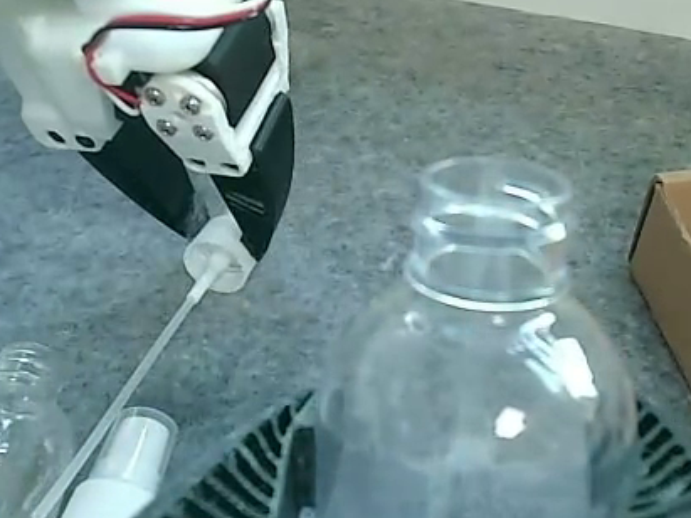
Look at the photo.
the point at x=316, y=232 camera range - 29.1 cm
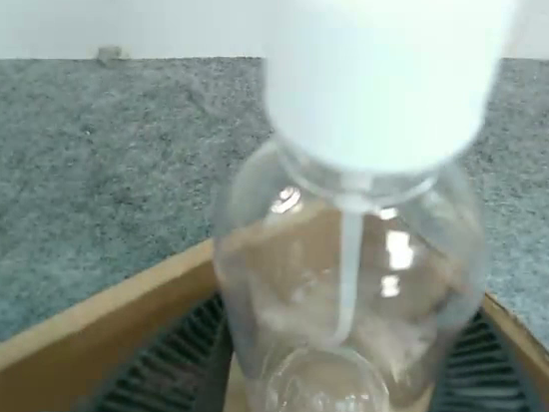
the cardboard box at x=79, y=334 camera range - 10.5 cm
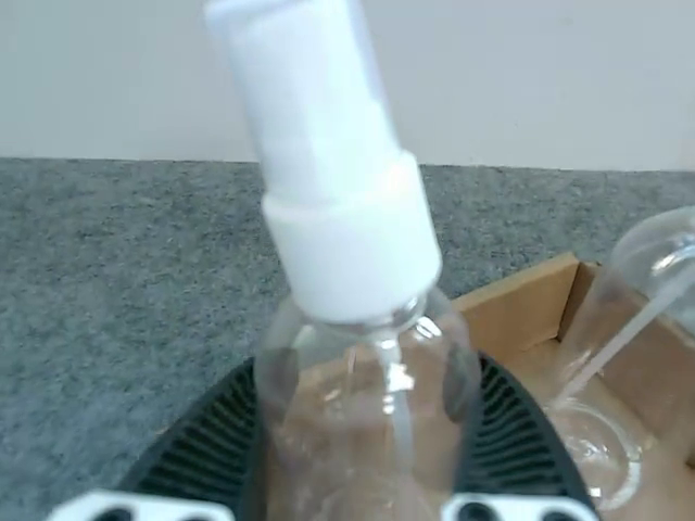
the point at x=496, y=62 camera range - 25.2 cm
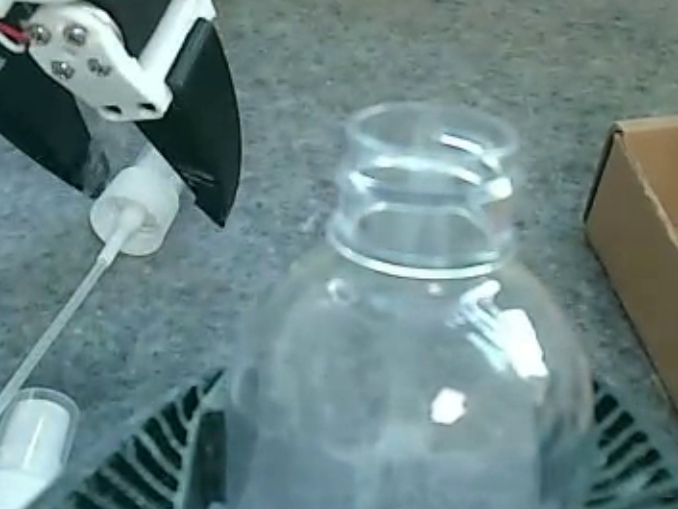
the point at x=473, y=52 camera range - 35.1 cm
